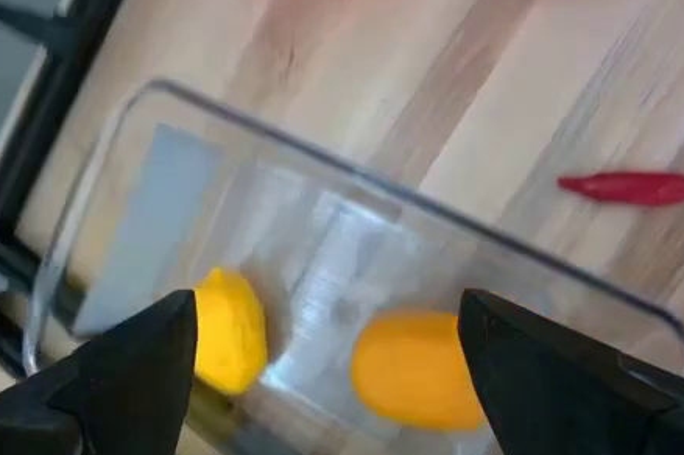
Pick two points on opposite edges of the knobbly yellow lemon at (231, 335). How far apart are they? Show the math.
True size ≈ 6.7 cm
Edge pixels: (231, 271), (231, 395)
Apparent size = 395 - 271 = 124 px
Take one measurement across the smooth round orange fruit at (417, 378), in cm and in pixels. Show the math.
True size ≈ 5.3 cm
Edge pixels: (417, 310), (417, 426)
Apparent size = 426 - 310 = 116 px
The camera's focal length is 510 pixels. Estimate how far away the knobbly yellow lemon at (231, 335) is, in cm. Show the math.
Depth = focal length · true size / apparent size = 510 · 6.7 / 124 = 27.6 cm
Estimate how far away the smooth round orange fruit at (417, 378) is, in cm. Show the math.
Depth = focal length · true size / apparent size = 510 · 5.3 / 116 = 23.3 cm
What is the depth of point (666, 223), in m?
0.243
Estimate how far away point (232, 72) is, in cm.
30.9
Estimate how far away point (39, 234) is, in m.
0.354
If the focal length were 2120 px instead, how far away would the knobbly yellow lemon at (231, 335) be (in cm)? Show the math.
Depth = focal length · true size / apparent size = 2120 · 6.7 / 124 = 114.5 cm
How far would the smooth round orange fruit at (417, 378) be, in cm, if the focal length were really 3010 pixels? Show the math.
Depth = focal length · true size / apparent size = 3010 · 5.3 / 116 = 137.5 cm
